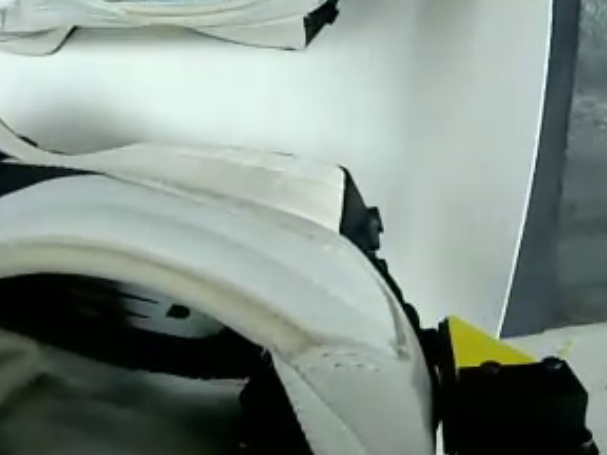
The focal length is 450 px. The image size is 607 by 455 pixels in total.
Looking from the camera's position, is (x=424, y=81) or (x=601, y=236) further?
(x=601, y=236)

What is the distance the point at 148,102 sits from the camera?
256 millimetres

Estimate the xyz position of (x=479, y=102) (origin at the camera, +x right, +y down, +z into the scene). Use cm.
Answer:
(6.8, -4.8, 15.8)

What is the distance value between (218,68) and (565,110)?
0.232 metres

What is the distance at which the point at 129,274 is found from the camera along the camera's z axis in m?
0.079

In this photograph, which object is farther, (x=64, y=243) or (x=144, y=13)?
(x=144, y=13)

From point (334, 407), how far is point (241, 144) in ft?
0.699

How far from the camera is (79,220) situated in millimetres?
80

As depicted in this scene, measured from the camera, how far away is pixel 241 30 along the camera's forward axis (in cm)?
23.1

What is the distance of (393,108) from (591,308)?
24.4 cm

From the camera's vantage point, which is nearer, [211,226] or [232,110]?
[211,226]

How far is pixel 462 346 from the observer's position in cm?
9.4

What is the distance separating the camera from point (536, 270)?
299mm

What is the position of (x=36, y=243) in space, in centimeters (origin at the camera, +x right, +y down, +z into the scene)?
(-5.4, 0.6, 7.8)

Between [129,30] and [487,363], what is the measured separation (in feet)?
0.848

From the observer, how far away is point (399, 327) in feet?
0.282

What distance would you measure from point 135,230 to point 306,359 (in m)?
0.039

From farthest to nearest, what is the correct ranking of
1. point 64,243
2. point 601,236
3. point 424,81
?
point 601,236 > point 424,81 > point 64,243

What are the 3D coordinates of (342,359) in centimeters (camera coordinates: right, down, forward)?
(0.6, 2.3, 7.4)

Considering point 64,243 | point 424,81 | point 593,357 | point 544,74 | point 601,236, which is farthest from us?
point 593,357

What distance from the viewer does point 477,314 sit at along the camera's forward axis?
16.1cm

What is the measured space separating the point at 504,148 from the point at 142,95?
212 millimetres

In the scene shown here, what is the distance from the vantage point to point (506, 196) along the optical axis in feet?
0.443
